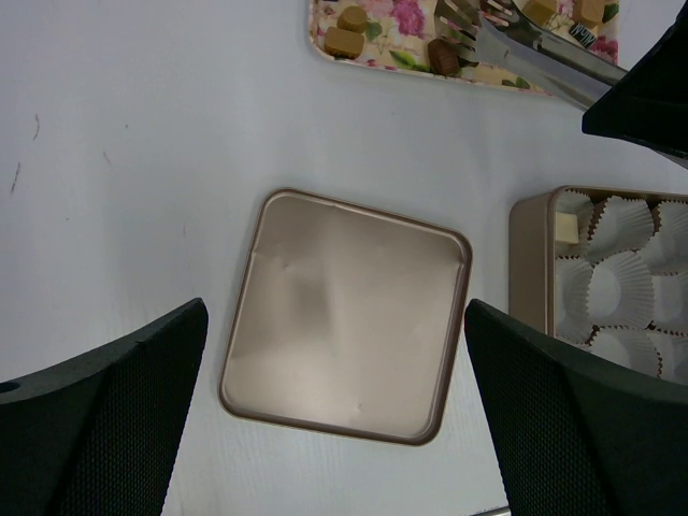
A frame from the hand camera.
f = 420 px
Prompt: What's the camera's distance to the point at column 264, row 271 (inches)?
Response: 13 in from the camera.

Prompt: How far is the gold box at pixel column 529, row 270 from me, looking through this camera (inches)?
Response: About 14 in from the camera.

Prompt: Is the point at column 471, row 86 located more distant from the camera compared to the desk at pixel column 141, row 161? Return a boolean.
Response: True

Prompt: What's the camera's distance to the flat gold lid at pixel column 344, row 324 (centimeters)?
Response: It's 35 cm away.

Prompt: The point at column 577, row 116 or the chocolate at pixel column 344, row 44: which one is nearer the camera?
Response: The chocolate at pixel column 344, row 44 is the nearer one.

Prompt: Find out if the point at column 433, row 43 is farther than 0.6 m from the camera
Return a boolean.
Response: False

